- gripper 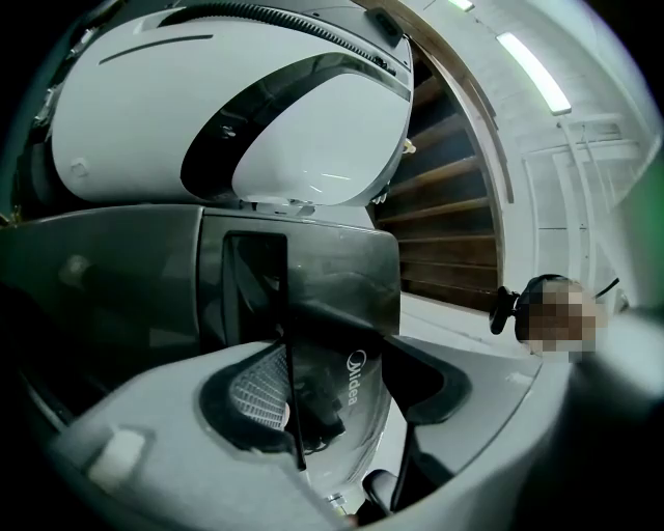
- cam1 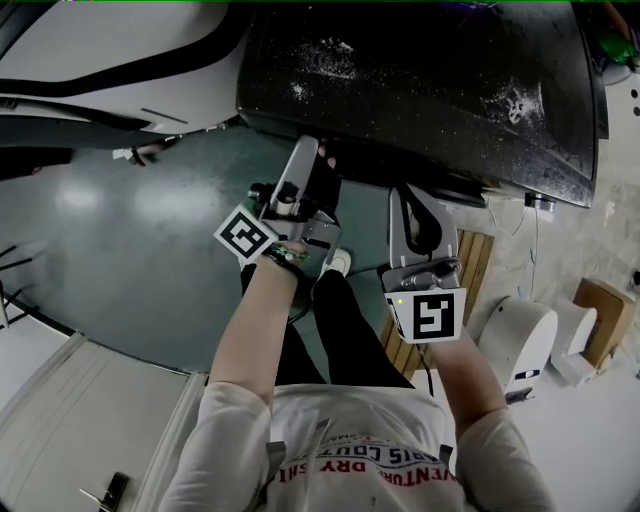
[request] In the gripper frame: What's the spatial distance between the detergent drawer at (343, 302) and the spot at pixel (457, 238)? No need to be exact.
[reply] Estimated: 55 inches.
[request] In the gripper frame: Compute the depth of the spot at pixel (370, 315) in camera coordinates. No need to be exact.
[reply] It's roughly 4 inches from the lens.
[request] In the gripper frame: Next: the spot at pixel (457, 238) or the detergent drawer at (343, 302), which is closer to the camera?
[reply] The detergent drawer at (343, 302) sits closer.
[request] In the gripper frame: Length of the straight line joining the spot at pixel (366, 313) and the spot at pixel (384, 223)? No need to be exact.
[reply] 71 inches or so.
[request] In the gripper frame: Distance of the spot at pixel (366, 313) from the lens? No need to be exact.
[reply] About 4 inches from the camera.
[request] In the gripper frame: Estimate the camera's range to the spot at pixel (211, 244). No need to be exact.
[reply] The camera is 3 inches from the spot at pixel (211, 244).
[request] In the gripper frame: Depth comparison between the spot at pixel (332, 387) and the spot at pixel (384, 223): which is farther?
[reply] The spot at pixel (384, 223) sits farther back.
